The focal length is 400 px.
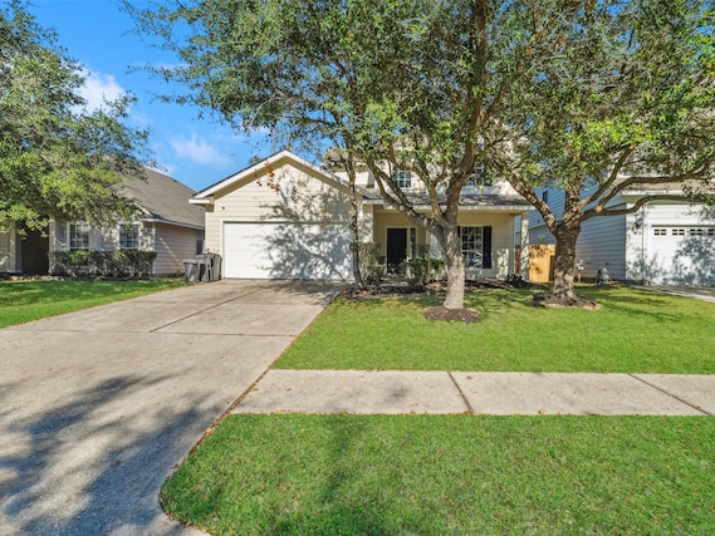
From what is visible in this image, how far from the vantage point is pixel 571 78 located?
601cm

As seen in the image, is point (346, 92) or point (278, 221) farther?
point (278, 221)

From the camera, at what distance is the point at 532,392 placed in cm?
404

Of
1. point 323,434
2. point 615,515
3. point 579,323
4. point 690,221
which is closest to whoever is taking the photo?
point 615,515

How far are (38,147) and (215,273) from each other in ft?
20.9

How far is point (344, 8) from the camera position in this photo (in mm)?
5643

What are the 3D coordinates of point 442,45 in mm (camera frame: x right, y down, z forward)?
(1417, -3672, 6546)

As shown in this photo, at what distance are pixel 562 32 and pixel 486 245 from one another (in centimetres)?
1093

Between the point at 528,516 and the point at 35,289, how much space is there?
50.9ft

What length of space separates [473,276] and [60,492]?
1554cm

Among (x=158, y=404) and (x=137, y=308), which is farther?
(x=137, y=308)

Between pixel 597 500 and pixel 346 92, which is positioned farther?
pixel 346 92

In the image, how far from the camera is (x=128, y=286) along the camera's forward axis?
45.1ft

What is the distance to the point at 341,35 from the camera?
223 inches

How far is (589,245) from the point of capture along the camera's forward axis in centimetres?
1728

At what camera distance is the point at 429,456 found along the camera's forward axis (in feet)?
9.14

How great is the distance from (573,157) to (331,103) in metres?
4.24

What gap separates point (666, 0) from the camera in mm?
5343

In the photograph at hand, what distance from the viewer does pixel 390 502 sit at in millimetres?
2310

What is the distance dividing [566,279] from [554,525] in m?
8.77

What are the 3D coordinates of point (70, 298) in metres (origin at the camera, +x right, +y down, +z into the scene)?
(-7.82, 0.83, 11.09)

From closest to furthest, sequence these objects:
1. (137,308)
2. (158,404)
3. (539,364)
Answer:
1. (158,404)
2. (539,364)
3. (137,308)

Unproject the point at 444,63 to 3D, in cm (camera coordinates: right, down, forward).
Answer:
(134, -316, 611)
